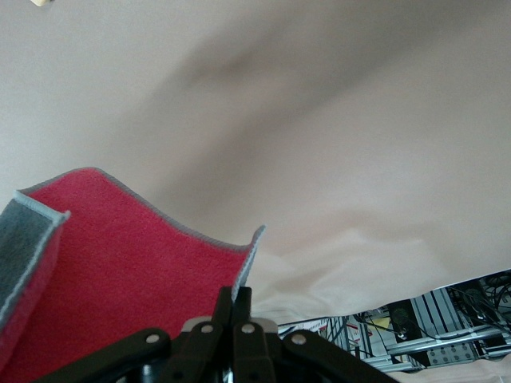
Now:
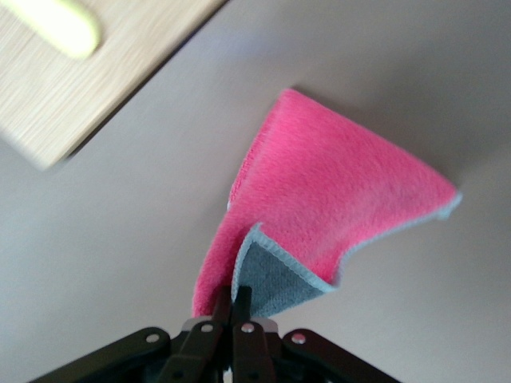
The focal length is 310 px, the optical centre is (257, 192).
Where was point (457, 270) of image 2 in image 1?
[327, 84]
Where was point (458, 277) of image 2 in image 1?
[329, 89]
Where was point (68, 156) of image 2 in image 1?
[47, 0]
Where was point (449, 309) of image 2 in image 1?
[326, 114]
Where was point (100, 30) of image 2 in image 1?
out of view
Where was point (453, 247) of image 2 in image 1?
[322, 66]
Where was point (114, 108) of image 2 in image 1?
out of view
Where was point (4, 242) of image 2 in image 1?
[20, 72]
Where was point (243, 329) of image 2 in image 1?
on the gripper
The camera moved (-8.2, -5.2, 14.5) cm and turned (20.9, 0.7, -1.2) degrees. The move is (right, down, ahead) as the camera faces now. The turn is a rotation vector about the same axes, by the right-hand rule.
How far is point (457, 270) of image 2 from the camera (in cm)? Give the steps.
Same point in image 1: (327, 84)
Lens distortion: small
With the camera's turn undone = (327, 84) rotated by (-20.9, -0.7, 1.2) degrees = (320, 203)
Disparity in x = 320 - 457 = -137 px
Pixels from centre = 320 - 257 = 63 px
Depth = (focal length * move right - pixels from centre * move ahead) / disparity = (310 * (-8.2) - 63 * 14.5) / (-137) = (-2542 - 913.5) / (-137) = -3455.5 / (-137) = 25.2 cm
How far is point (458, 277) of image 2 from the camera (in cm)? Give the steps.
Same point in image 1: (329, 89)
Lens distortion: small
With the camera's turn undone = (329, 89) rotated by (-20.9, -0.7, 1.2) degrees = (322, 207)
Disparity in x = 322 - 458 = -136 px
Pixels from centre = 322 - 257 = 65 px
Depth = (focal length * move right - pixels from centre * move ahead) / disparity = (310 * (-8.2) - 65 * 14.5) / (-136) = (-2542 - 942.5) / (-136) = -3484.5 / (-136) = 25.6 cm
